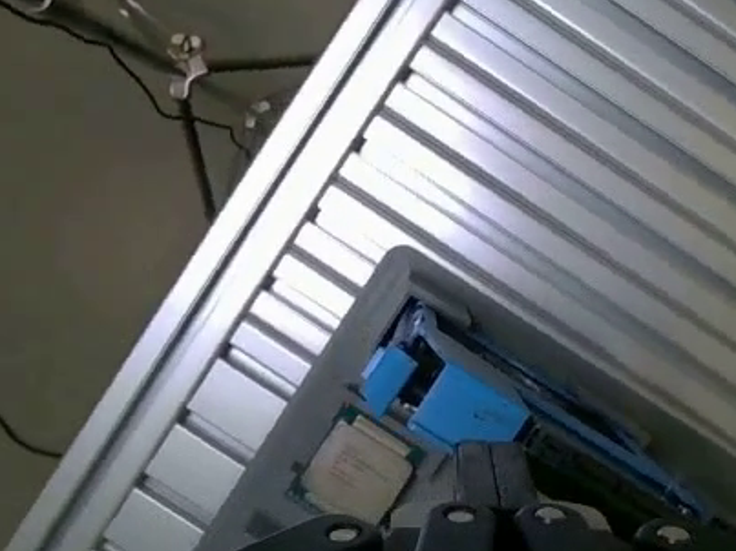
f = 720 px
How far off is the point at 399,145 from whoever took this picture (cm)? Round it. Approx. 35 cm.
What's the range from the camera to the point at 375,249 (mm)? Approx. 352 mm.
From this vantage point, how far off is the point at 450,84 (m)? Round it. Approx. 0.34 m.
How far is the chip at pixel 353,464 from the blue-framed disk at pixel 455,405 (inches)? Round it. Approx. 6 in.
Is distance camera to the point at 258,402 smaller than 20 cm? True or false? False.
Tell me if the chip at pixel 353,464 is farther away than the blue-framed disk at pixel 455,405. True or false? True.
